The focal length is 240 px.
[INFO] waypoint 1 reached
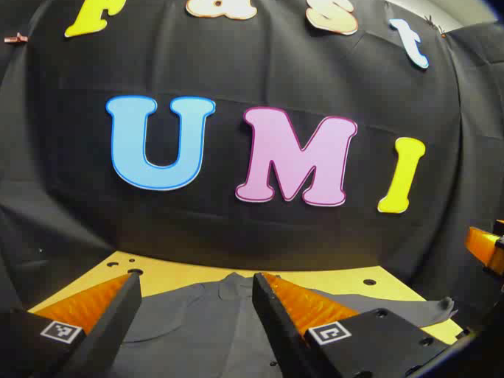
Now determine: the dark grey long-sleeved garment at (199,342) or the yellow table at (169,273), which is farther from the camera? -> yellow table
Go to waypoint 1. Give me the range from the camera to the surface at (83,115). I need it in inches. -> 22.8
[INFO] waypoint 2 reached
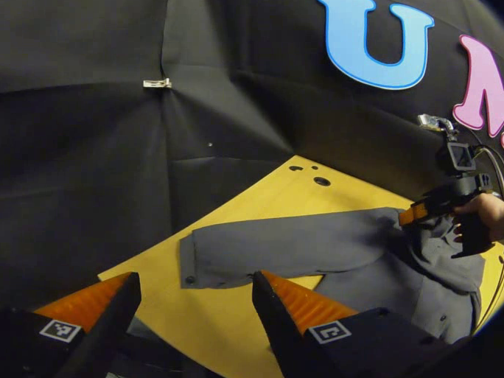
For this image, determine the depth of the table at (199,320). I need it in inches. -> 9.9
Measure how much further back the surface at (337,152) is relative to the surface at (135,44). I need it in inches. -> 9.6
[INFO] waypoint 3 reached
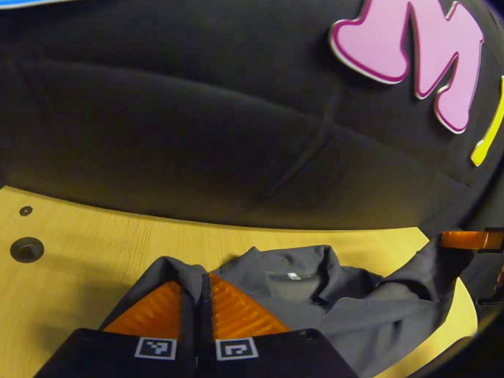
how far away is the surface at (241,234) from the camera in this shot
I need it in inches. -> 14.8
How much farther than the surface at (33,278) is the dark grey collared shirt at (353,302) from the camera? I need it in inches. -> 4.8
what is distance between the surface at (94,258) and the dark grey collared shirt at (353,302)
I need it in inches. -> 14.6
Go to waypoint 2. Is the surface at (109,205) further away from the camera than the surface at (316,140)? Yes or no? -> No
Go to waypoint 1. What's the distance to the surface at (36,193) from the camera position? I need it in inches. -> 23.3
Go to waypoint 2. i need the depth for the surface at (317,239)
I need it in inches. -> 17.1
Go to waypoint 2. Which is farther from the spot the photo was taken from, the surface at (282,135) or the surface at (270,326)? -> surface at (282,135)
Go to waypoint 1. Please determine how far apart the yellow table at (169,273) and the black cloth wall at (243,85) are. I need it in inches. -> 27.0
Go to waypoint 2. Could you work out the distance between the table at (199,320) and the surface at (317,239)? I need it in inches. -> 10.7
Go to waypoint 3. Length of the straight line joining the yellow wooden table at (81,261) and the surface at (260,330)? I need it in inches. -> 10.3
